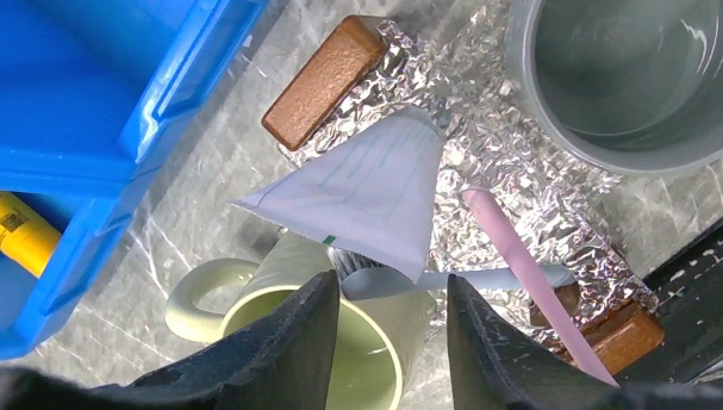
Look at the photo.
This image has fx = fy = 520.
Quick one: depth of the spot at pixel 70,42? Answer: about 12.2 in
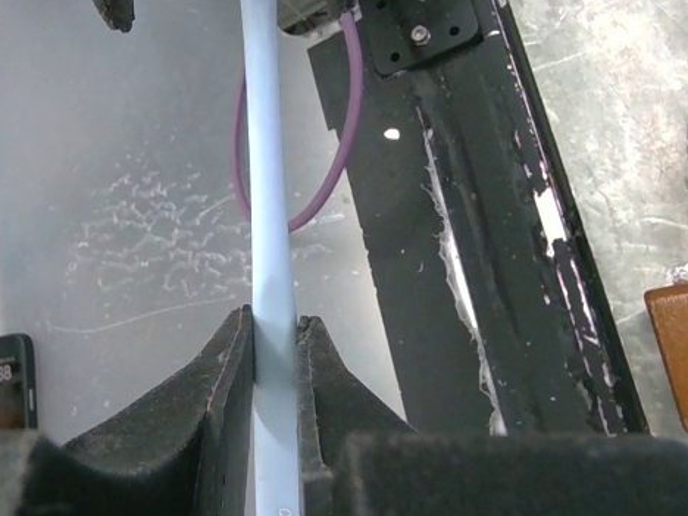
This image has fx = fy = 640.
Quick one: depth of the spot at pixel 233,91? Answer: about 18.6 in
